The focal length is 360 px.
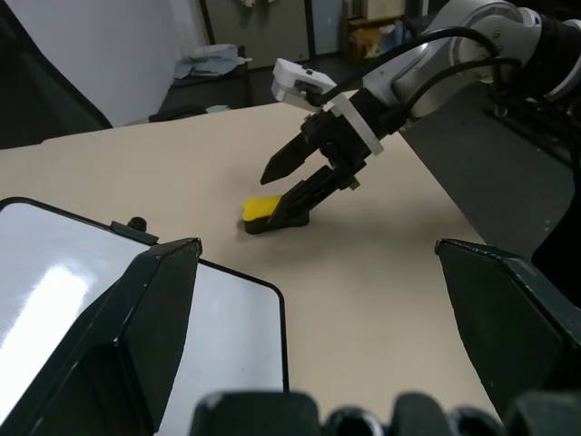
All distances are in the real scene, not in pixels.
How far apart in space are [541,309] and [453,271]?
3.2cm

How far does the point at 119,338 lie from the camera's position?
0.058m

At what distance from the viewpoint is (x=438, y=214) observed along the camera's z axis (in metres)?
0.364

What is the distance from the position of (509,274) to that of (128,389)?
7.5 centimetres

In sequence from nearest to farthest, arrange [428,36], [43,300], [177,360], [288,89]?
[177,360], [43,300], [428,36], [288,89]

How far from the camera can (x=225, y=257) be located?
32.9 centimetres

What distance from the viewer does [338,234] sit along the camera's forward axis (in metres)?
0.347

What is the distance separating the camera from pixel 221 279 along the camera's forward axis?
253mm

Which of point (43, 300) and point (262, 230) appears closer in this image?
point (43, 300)

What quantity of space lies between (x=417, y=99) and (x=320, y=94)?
0.263 feet

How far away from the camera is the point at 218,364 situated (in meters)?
0.203

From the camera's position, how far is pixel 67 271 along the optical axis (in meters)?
0.198

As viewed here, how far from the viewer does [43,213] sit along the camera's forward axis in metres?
0.217

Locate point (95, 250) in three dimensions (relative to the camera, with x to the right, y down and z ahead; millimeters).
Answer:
(-119, 19, 217)

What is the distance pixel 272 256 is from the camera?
328 millimetres

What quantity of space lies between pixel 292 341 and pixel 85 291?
139mm

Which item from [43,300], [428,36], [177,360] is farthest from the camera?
[428,36]

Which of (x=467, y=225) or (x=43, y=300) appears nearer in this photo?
(x=43, y=300)

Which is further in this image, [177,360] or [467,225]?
[467,225]

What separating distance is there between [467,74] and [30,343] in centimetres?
33.3

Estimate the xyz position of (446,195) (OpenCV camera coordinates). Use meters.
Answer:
(0.168, -0.026, 0.387)

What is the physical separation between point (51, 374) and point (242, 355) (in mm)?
172

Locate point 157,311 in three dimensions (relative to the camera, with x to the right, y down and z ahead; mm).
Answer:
(-26, 18, 70)
